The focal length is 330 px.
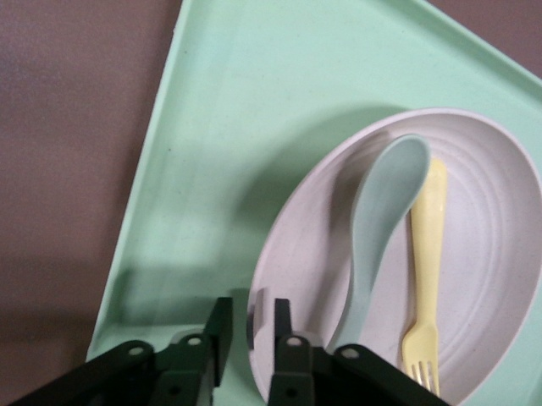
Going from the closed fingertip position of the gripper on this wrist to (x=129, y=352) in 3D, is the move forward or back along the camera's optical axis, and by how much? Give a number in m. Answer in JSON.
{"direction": "back", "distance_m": 0.056}

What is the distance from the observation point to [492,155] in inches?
7.34

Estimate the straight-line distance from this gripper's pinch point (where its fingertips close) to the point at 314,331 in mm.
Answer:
43

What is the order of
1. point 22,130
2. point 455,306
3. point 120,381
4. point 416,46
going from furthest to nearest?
point 455,306 → point 416,46 → point 22,130 → point 120,381

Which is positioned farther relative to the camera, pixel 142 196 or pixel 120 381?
pixel 142 196

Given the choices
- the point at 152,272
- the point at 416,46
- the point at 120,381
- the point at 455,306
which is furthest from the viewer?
the point at 455,306

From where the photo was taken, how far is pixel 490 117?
7.90 inches

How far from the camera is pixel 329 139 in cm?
16.7

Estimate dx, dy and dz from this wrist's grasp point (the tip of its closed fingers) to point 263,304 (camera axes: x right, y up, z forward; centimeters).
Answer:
(0.5, 1.3, 0.2)

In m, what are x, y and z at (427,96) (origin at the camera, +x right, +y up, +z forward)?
(0.086, 0.062, 0.182)

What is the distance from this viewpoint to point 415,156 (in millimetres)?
168

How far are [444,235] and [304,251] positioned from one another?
96 millimetres

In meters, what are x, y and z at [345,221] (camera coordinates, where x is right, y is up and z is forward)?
(0.040, -0.008, 0.182)

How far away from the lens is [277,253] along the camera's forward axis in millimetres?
166

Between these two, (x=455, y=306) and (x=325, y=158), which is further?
(x=455, y=306)

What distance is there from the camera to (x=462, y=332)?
9.07 inches

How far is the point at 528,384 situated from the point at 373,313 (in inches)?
8.14

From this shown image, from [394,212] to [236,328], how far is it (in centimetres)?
10.4

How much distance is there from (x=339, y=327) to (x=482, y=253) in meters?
0.116

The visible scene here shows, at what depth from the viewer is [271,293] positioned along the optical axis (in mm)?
172

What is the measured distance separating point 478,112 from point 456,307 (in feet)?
0.429

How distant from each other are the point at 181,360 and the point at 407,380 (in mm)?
70

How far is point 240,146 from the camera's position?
0.496 ft

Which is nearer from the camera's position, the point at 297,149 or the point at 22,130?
the point at 22,130

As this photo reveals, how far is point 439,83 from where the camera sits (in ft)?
0.598

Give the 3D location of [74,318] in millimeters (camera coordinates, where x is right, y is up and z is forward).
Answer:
(-89, -50, 145)

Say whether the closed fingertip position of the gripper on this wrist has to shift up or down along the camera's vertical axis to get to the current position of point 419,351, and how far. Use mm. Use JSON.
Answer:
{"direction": "down", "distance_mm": 32}
